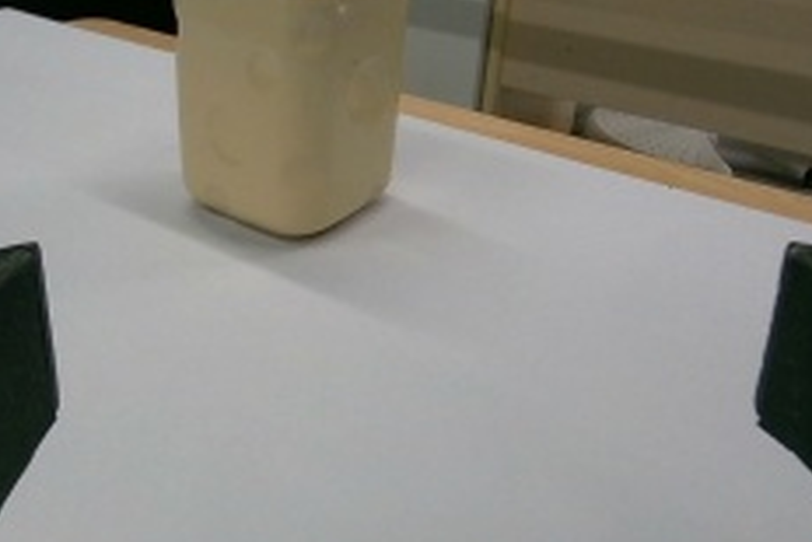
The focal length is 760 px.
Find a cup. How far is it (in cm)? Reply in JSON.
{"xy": [292, 92], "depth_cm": 29.7}
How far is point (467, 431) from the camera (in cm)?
23.3
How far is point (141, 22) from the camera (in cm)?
164.4
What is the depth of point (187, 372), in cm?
25.2
